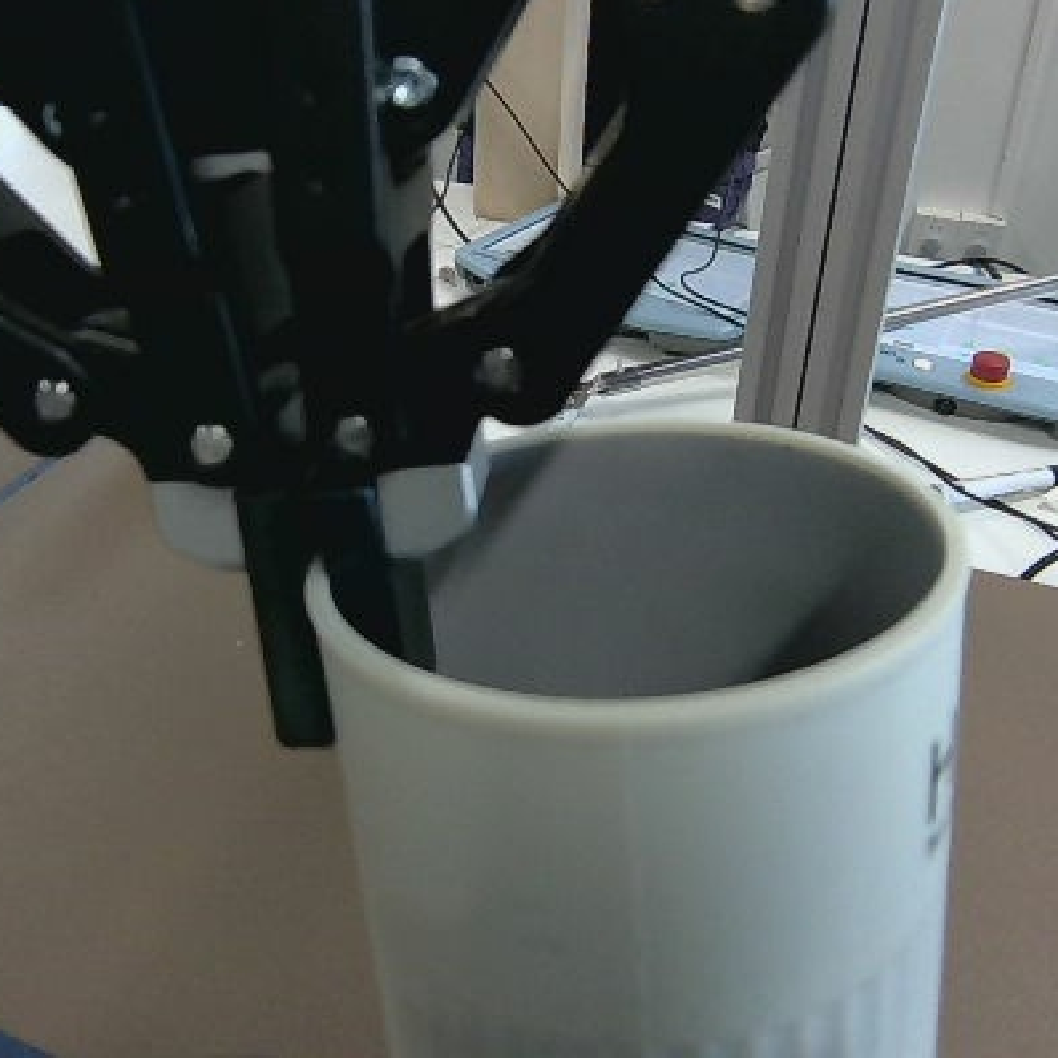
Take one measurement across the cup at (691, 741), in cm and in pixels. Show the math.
Physical size ~ 8.2 cm
Edge pixels: (338, 741), (958, 741)
Size in pixels = 958 - 338 = 620 px
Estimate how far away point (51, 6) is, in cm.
14.3
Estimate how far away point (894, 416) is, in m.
0.96
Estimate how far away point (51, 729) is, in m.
0.52
